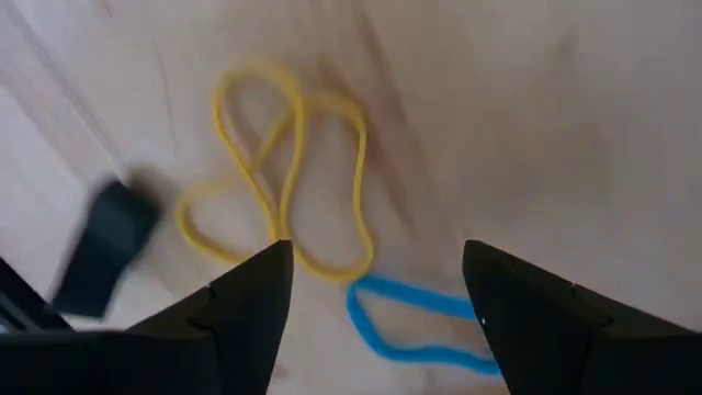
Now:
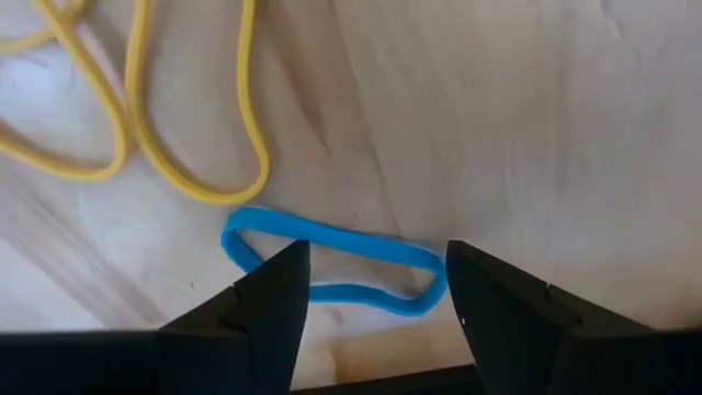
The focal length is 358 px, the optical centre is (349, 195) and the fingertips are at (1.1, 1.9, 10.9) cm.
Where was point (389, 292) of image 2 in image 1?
[472, 354]
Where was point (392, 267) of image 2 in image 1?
[471, 325]
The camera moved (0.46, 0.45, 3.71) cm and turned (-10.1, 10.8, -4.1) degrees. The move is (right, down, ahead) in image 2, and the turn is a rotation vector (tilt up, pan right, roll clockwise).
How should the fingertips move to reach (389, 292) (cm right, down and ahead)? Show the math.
Same point in image 1: (472, 354)
Lens distortion: small, but the shift is too small to rely on once the turn is undone
Depth ≈ 12.4 cm
Right of the camera = (x - centre x) * depth / focal length = (389 - 349) * 12.4 / 358 = 1.4 cm
Down from the camera = (y - centre y) * depth / focal length = (292 - 195) * 12.4 / 358 = 3.4 cm
Offset = (right, down, depth) - fingertips = (1.4, 3.4, 12.4) - (1.1, 1.9, 10.9) = (0.3, 1.5, 1.5) cm
Is that point where the fingertips would close? no
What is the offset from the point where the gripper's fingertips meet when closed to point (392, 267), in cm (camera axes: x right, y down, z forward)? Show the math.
Same point in image 1: (471, 325)
Lens distortion: small
Without the rotation = (471, 325) rotated by (10.1, -10.8, 4.1) degrees = (389, 259)
Parallax in y = 259 - 267 = -8 px, too small to triangulate
Depth ≈ 11.7 cm
Right of the camera = (x - centre x) * depth / focal length = (392 - 349) * 11.7 / 358 = 1.4 cm
Down from the camera = (y - centre y) * depth / focal length = (267 - 195) * 11.7 / 358 = 2.4 cm
Offset = (right, down, depth) - fingertips = (1.4, 2.4, 11.7) - (1.1, 1.9, 10.9) = (0.3, 0.5, 0.8) cm
Is that point where the fingertips would close? maybe
